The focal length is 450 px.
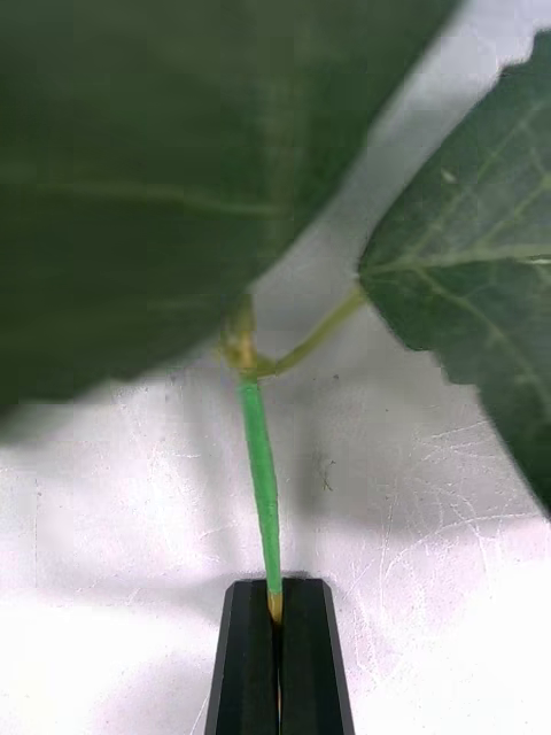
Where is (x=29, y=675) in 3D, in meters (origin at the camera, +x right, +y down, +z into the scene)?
(-0.057, 0.073, 0.106)

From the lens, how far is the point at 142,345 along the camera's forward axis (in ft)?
0.288

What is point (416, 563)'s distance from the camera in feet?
0.323

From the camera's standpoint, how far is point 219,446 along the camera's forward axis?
93mm

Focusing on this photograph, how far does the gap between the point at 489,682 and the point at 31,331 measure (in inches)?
4.98

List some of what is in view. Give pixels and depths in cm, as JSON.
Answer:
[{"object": "green stem", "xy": [261, 470], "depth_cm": 9.4}]

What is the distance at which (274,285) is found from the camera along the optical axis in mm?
86

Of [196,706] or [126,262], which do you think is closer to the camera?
[126,262]

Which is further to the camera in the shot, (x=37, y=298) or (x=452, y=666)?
(x=452, y=666)

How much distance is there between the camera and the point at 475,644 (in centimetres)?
10.2

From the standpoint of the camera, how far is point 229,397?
0.091 metres

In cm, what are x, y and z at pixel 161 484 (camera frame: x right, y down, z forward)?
(-2.3, 2.4, 9.6)

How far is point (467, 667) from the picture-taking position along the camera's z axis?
0.338 ft

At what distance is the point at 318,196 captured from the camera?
81 millimetres
